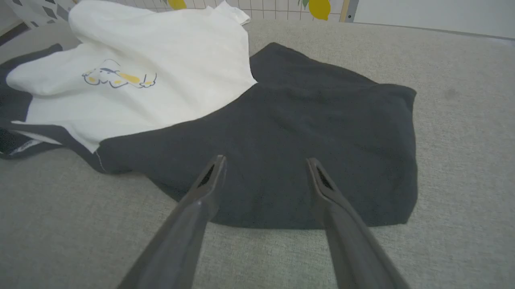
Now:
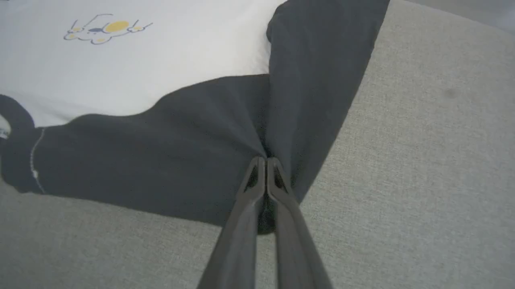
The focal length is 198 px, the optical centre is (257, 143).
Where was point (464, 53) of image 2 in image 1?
[463, 44]
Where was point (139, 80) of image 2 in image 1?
[210, 71]
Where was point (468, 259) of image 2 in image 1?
out of view
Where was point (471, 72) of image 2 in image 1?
[475, 54]
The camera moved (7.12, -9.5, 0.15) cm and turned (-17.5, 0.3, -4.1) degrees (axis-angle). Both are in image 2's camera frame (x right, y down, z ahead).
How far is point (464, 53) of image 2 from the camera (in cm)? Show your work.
Same point in image 1: (463, 44)
Lens distortion: too large to triangulate
Depth ≈ 22.3 cm
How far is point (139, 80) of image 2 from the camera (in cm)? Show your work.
Same point in image 1: (210, 71)
Lens distortion: small
Corrected for the turn = (210, 71) rotated by (17.5, -0.3, 4.1) degrees = (209, -13)
Disparity in y = -13 - 80 = -93 px
Pixels from centre = -13 - 143 = -156 px
Depth = (focal length · move down - pixels from centre · move ahead) / disparity = (198 · (-9.5) - (-156) · 0.15) / (-93) = (-1881 - (-23.4)) / (-93) = -1857.6 / (-93) = 20.0 cm
